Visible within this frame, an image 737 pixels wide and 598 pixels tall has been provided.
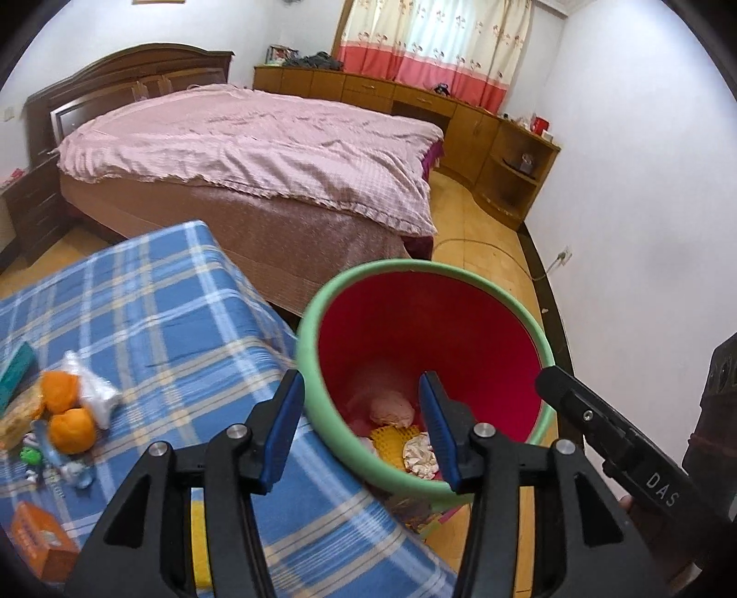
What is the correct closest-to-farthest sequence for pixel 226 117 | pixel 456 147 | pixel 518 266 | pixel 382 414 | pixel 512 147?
pixel 382 414 → pixel 226 117 → pixel 518 266 → pixel 512 147 → pixel 456 147

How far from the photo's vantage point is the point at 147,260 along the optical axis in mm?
258

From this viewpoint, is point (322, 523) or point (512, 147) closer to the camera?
point (322, 523)

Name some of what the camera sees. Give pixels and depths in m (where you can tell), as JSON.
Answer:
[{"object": "plastic wrapper", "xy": [92, 391]}, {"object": "blue plaid table", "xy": [152, 299], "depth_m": 0.225}, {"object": "pink-covered bed", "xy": [258, 147], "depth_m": 0.703}, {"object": "orange box", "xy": [41, 544]}]

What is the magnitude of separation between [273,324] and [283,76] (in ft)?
10.845

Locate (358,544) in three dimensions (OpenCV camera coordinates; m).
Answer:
(-0.004, 0.153, 0.131)

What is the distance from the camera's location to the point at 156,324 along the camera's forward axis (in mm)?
209

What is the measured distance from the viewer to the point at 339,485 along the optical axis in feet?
0.521

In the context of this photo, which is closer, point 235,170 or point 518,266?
point 235,170

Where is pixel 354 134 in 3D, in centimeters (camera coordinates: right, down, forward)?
(-4.1, -68.0, 98.4)

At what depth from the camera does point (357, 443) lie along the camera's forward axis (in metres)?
0.166

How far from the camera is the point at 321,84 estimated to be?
2281 mm

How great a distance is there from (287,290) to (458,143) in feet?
7.986

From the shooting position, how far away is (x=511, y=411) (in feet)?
0.841

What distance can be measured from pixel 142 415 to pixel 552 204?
210.5 cm

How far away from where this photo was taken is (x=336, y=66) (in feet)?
7.232

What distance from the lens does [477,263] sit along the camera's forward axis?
151.0 centimetres

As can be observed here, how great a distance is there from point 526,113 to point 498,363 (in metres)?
3.119
